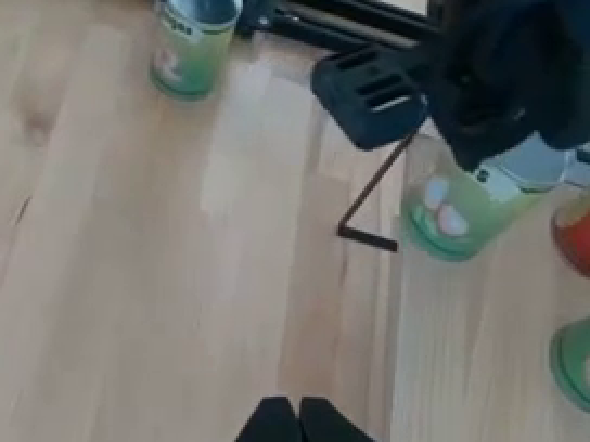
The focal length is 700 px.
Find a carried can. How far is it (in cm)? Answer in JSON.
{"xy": [200, 7], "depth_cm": 62.7}
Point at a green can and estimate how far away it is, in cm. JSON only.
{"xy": [460, 204], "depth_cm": 46.4}
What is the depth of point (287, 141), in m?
0.695
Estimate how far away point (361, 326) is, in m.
0.630
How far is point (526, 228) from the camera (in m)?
0.525
